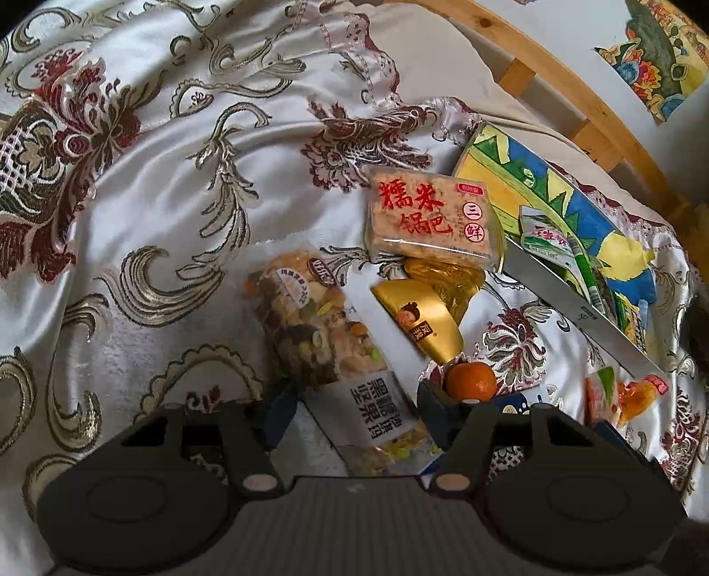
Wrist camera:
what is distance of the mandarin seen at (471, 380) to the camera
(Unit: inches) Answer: Somewhere near 7.7 inches.
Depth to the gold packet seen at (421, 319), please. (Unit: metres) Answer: About 0.196 metres.
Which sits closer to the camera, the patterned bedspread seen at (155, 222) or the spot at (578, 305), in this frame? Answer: The patterned bedspread seen at (155, 222).
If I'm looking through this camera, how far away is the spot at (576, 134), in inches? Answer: 19.0 inches or so.
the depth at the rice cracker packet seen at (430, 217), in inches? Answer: I'd estimate 9.2 inches.
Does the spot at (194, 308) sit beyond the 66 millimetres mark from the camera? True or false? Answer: True.
